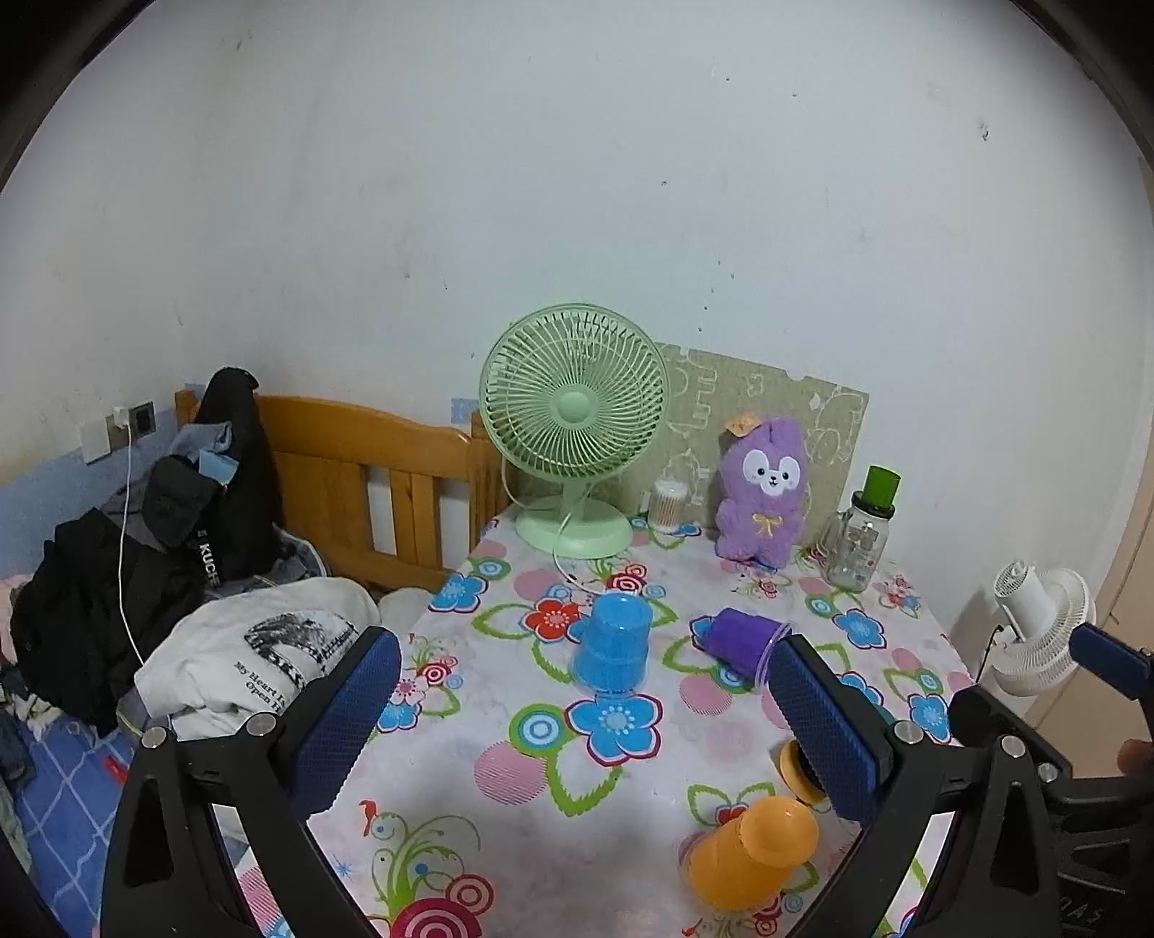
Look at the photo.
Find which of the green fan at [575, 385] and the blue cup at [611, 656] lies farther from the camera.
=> The green fan, it's more distant.
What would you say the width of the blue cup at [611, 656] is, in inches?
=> roughly 2.4 inches
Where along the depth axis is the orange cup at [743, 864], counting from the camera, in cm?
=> Estimated at 17.5 centimetres.
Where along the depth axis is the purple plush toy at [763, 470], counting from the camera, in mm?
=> Estimated at 611 millimetres.
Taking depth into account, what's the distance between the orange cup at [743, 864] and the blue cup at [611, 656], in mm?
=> I get 215 millimetres.
